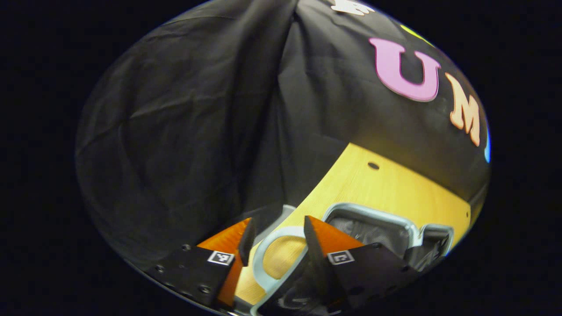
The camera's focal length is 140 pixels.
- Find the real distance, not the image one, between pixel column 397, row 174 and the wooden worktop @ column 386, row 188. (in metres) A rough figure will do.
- 0.15 m
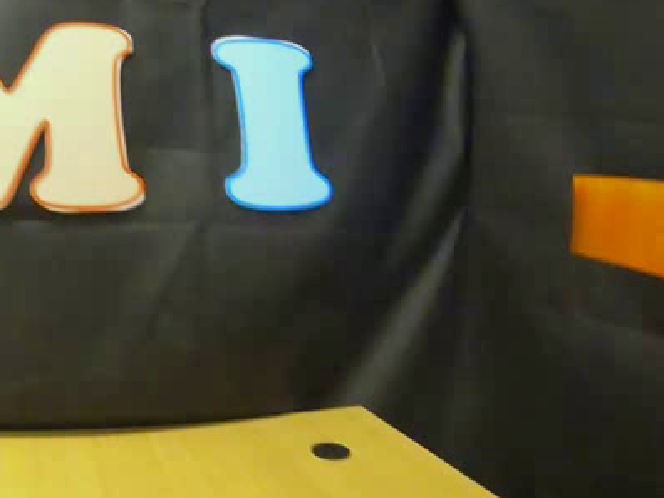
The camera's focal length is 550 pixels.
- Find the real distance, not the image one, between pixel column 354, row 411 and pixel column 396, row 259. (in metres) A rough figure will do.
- 0.27 m
